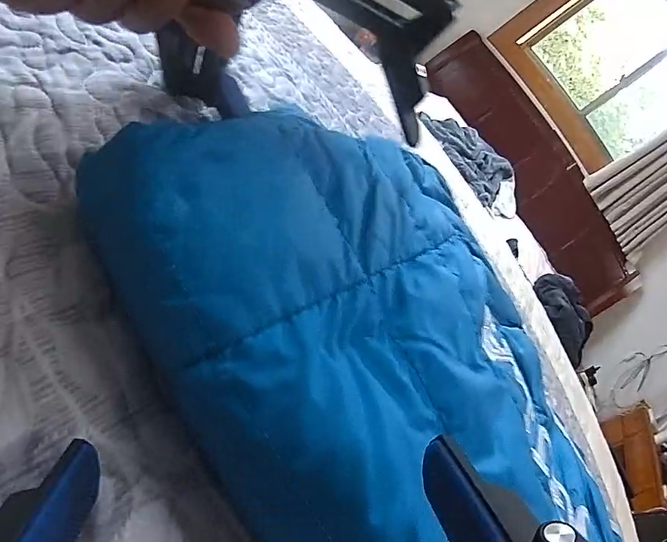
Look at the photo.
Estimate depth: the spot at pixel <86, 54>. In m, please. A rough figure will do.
~0.16 m
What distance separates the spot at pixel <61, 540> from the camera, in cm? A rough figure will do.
~7 cm
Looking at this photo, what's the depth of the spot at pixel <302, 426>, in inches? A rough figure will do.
~4 in
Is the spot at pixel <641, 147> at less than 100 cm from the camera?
No
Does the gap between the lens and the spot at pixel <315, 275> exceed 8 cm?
Yes
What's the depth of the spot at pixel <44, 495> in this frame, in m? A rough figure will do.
~0.07 m
